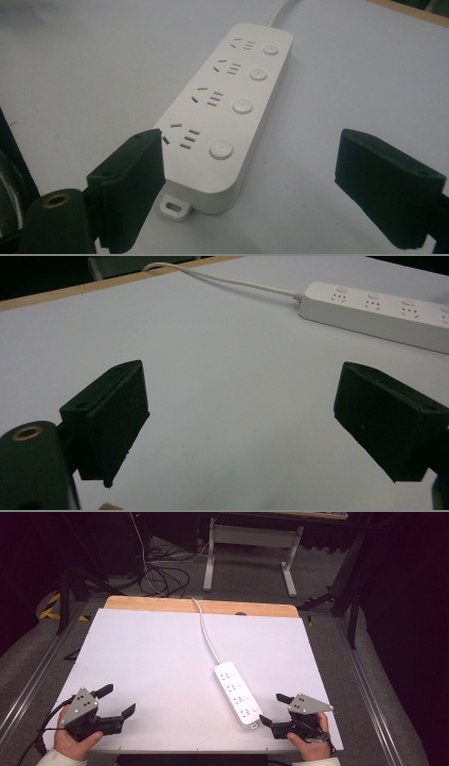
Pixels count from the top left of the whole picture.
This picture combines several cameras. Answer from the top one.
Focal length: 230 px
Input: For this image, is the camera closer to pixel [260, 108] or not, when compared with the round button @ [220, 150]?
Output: no
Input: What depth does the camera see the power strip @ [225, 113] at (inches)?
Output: approx. 6.6 inches
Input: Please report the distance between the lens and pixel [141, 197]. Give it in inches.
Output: approx. 2.9 inches
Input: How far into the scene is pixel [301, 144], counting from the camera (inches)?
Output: approx. 7.6 inches
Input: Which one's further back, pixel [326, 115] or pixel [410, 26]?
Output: pixel [410, 26]
